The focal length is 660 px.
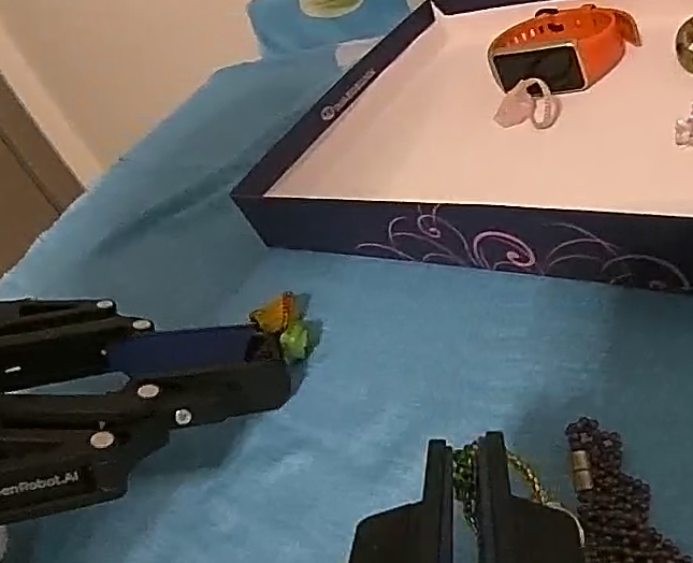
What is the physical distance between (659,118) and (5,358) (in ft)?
0.864

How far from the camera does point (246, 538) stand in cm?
19.0

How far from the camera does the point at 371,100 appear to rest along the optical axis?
0.343 meters

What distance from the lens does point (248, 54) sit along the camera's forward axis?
0.706 meters

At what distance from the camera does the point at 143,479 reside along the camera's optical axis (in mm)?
234

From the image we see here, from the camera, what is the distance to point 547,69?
26.9 cm

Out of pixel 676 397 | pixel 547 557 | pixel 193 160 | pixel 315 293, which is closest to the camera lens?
pixel 547 557

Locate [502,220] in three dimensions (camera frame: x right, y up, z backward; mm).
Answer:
(47, 18, -193)

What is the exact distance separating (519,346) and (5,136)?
4.321 feet

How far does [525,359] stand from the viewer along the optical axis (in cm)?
18.5

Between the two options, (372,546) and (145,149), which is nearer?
(372,546)

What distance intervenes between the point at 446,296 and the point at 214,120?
12.75 inches

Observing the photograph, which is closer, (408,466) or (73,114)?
(408,466)

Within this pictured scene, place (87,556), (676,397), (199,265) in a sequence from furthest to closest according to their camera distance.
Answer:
(199,265) → (87,556) → (676,397)

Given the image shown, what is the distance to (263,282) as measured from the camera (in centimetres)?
28.9

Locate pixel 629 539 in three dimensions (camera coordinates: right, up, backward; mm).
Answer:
(61, -58, -128)

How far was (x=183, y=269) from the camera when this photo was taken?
0.337 meters

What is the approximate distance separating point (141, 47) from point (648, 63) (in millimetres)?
767

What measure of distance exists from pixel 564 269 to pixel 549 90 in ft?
0.377

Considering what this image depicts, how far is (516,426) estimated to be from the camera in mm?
171

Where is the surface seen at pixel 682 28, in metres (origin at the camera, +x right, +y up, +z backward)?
(0.147, 0.116, -0.252)

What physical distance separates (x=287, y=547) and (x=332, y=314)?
0.094 metres

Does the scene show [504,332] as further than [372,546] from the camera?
Yes
